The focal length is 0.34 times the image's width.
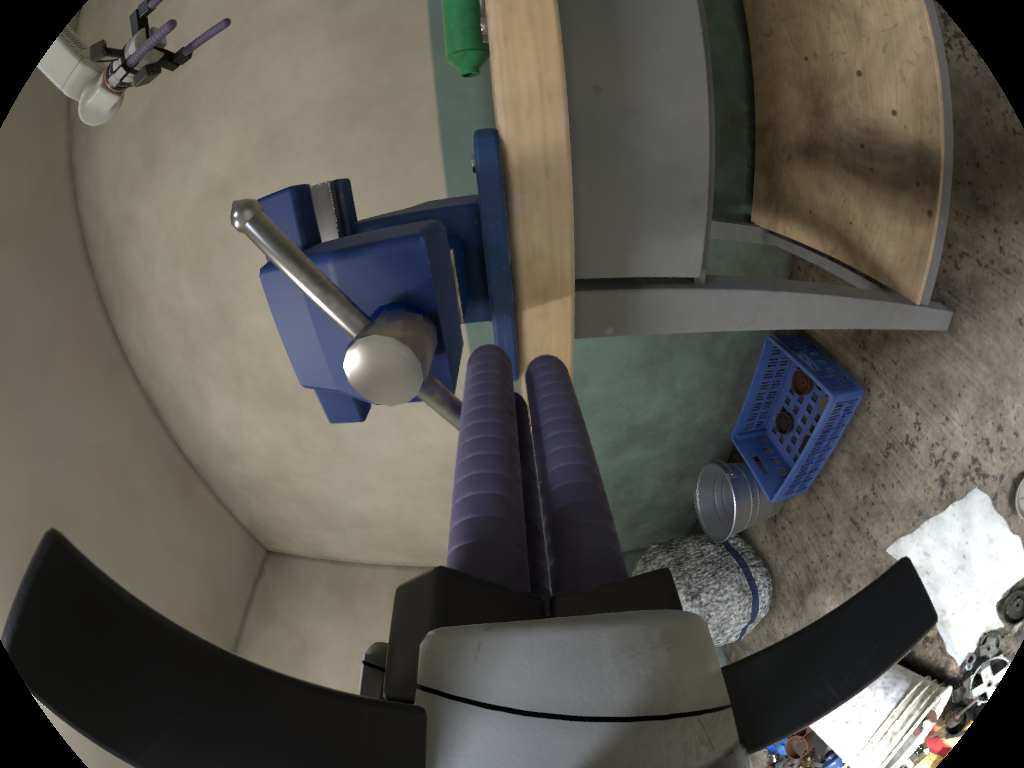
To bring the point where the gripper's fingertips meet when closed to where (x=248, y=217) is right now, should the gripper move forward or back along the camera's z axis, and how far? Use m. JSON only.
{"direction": "back", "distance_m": 0.061}

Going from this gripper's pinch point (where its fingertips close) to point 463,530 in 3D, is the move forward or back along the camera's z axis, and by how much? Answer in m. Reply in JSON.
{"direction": "back", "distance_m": 0.077}

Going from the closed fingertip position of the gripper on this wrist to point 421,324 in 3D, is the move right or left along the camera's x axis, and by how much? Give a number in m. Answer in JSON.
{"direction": "left", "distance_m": 0.032}

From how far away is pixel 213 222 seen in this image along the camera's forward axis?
0.641m

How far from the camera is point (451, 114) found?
0.584m

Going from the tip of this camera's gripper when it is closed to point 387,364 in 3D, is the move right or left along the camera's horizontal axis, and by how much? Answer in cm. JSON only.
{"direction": "left", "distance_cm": 4.1}

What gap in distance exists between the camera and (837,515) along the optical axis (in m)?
0.617

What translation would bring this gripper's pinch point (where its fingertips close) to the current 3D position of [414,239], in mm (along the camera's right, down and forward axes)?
(-36, -48, -27)

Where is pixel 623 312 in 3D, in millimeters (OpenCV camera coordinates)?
(93, -59, 273)

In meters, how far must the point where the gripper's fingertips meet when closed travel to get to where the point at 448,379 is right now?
0.029

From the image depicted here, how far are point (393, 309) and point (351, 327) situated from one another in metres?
0.017

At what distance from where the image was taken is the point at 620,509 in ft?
4.599

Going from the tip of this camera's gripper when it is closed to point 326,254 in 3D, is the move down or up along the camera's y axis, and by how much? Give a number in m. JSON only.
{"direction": "up", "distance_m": 0.047}

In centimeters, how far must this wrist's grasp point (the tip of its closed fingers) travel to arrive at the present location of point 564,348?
9.2

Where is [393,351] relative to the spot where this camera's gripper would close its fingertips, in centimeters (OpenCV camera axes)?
(-3.8, -0.6, -3.8)

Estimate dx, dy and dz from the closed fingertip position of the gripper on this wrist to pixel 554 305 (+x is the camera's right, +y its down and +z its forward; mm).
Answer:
(25, -44, 66)

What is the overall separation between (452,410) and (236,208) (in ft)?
0.355

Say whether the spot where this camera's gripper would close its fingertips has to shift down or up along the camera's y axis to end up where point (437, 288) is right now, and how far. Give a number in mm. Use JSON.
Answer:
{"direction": "up", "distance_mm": 33}

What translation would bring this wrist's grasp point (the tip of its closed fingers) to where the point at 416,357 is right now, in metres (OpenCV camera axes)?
(-0.031, -0.004, -0.035)
